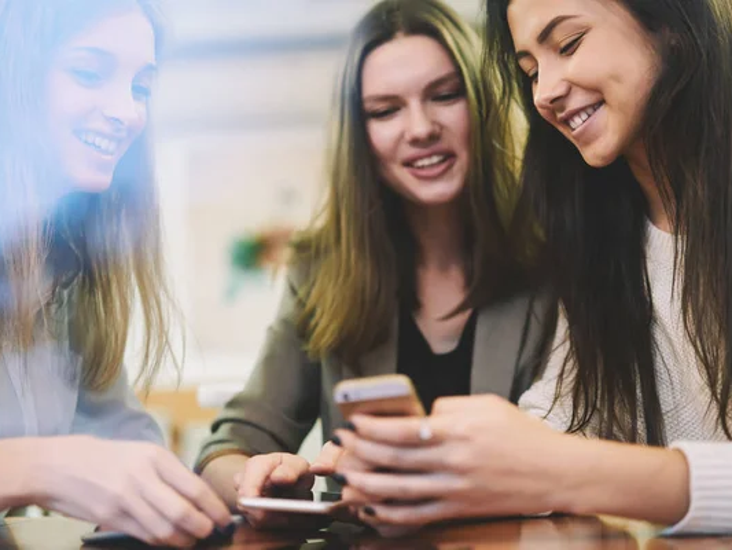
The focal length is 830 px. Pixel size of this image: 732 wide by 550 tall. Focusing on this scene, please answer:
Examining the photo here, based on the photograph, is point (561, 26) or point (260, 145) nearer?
point (561, 26)

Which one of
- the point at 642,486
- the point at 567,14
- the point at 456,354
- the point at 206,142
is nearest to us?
the point at 642,486

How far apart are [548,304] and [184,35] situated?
0.74 metres

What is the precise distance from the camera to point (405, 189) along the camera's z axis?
1227 mm

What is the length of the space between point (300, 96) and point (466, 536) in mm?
1049

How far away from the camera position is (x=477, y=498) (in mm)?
597

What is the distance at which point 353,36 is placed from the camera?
49.2 inches

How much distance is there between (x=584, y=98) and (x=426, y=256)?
431 mm

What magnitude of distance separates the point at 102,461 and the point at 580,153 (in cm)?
65

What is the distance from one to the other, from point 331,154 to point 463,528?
2.45 feet

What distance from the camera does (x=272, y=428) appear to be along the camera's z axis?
1.19m

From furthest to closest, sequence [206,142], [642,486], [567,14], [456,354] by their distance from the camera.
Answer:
[206,142] > [456,354] > [567,14] > [642,486]

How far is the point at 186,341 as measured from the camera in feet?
3.79

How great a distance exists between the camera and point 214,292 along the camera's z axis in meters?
1.35

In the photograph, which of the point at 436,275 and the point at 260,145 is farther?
the point at 260,145

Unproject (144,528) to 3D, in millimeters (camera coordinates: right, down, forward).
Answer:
(-162, 185, 611)

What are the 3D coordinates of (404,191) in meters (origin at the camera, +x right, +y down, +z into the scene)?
(0.06, -0.12, 1.24)

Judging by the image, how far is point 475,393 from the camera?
43.2 inches

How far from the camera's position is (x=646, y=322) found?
0.92m

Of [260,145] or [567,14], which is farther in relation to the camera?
[260,145]

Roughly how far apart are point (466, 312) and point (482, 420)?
616 millimetres

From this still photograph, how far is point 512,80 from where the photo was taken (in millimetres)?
1017

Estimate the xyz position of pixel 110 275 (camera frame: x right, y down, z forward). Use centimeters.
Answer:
(-31, 0, 100)
